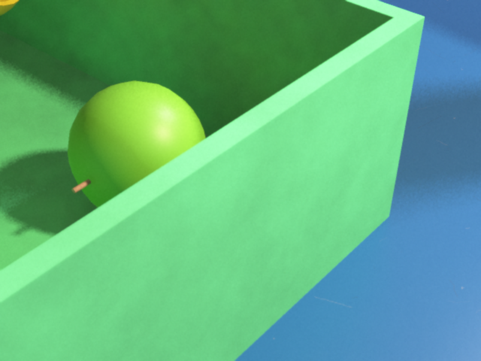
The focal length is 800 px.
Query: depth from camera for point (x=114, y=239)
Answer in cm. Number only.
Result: 24.9
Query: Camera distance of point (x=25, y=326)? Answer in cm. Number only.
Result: 23.2
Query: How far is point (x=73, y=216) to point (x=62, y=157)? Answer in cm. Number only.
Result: 5.6
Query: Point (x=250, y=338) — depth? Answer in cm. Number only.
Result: 36.1
